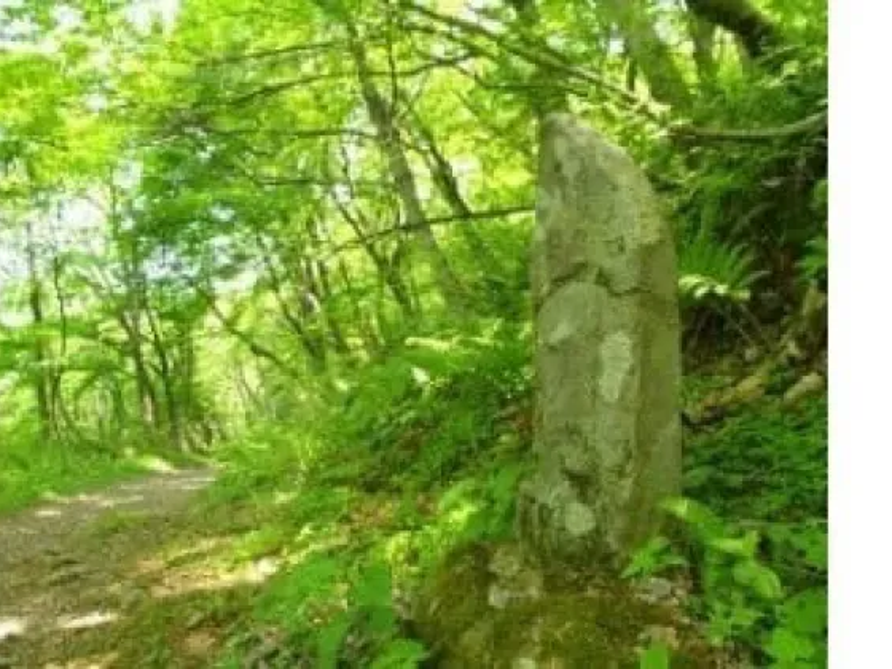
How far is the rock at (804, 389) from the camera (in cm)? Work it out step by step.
Edge pixels: (783, 396), (825, 377)
Real size ≈ 18.9 cm
Size in pixels = √((825 − 783)² + (396 − 377)²) = 46 px
Focal length ≈ 1020 px
Depth = focal length × real size ÷ size in pixels = 1020 × 18.9 ÷ 46 = 419.1 cm
